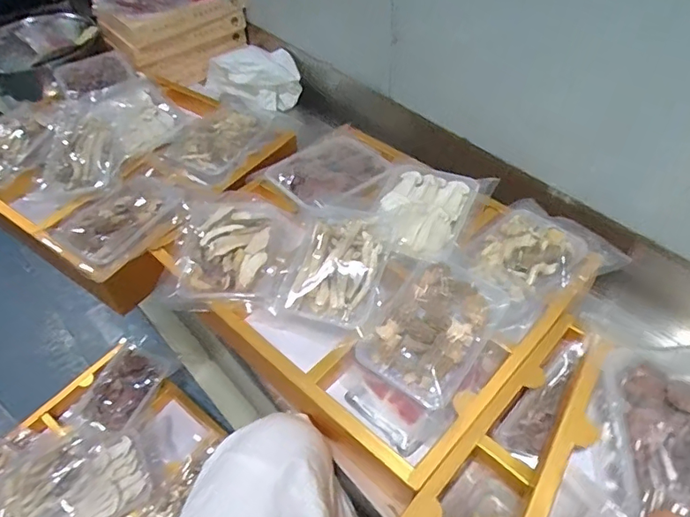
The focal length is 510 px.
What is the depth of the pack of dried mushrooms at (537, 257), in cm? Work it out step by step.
Edges: (464, 248), (629, 261)
True span ≈ 20.9 cm
Span in pixels = √((629 - 464)² + (261 - 248)²) = 166 px
Distance from the camera = focal length · true span / span in pixels = 510 · 20.9 / 166 = 64.2 cm
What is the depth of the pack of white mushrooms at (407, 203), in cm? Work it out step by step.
Edges: (334, 203), (486, 203)
True span ≈ 20.8 cm
Span in pixels = 486 - 334 = 152 px
Distance from the camera = focal length · true span / span in pixels = 510 · 20.8 / 152 = 69.8 cm
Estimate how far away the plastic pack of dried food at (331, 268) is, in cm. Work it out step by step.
Edges: (351, 210), (316, 322)
True span ≈ 14.2 cm
Span in pixels = √((351 - 316)² + (322 - 210)²) = 117 px
Distance from the camera = focal length · true span / span in pixels = 510 · 14.2 / 117 = 61.9 cm
